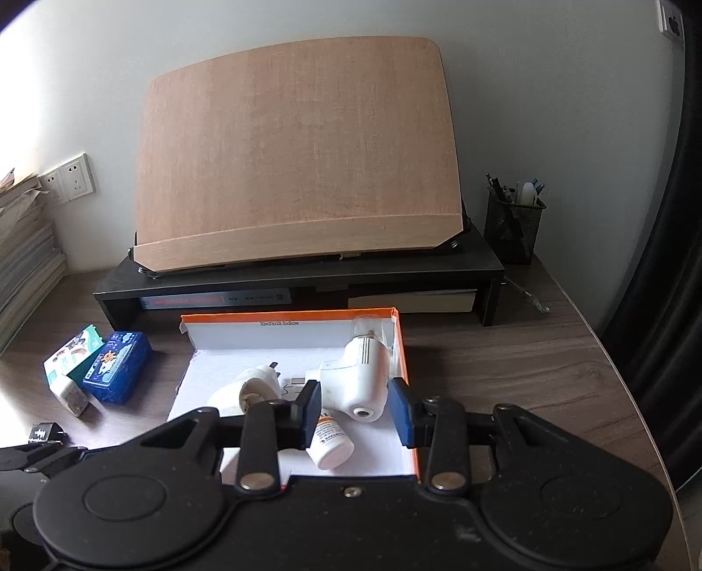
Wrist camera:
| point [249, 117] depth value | 31.8 cm |
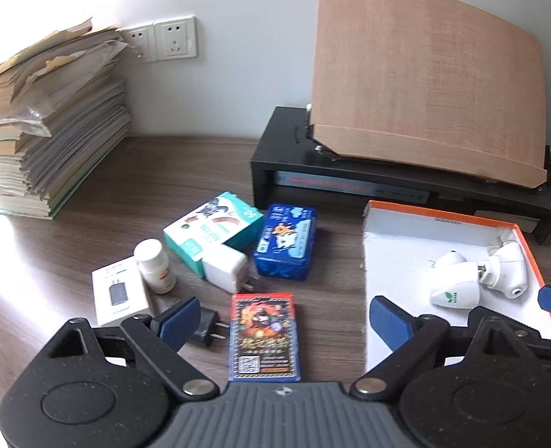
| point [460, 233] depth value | 33.4 cm |
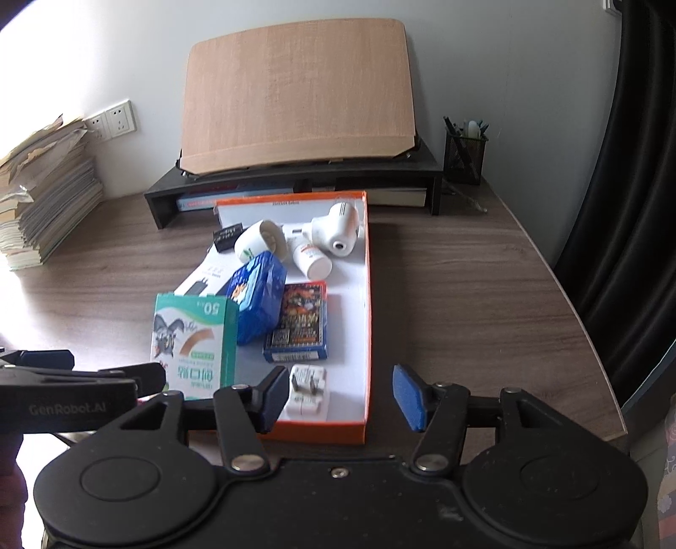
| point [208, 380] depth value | 22.3 cm |
